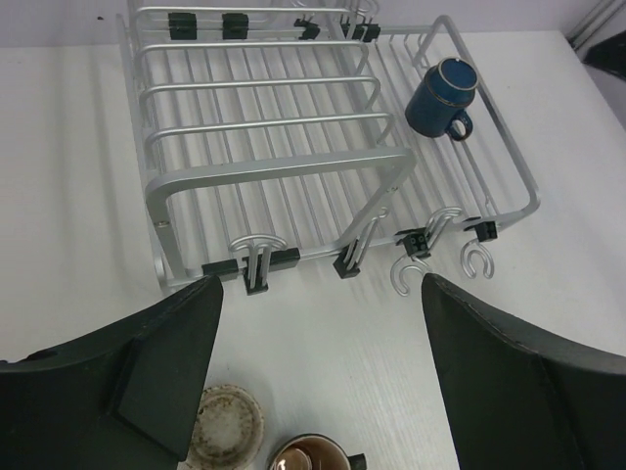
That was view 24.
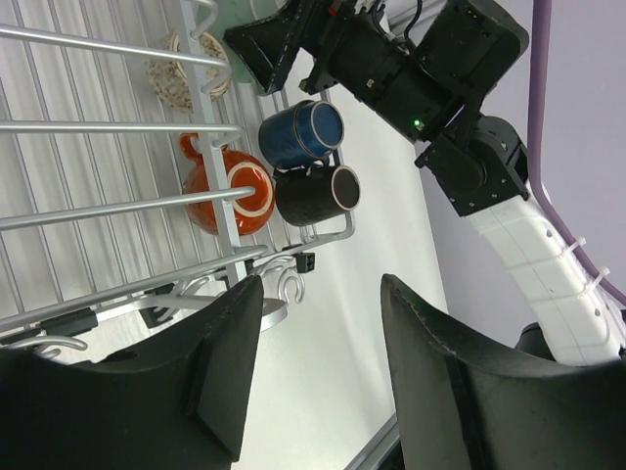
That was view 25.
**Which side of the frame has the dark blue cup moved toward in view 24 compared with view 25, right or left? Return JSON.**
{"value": "right"}

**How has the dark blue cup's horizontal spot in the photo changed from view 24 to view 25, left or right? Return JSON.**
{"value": "left"}

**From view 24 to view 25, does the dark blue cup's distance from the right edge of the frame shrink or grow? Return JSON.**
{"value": "grow"}

